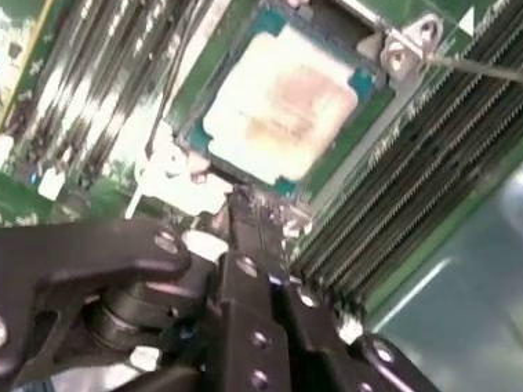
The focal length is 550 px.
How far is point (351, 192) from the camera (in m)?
0.212
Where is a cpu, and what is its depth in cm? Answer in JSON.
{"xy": [291, 98], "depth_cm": 18.5}
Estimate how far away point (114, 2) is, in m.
0.174
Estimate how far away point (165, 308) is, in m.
0.112
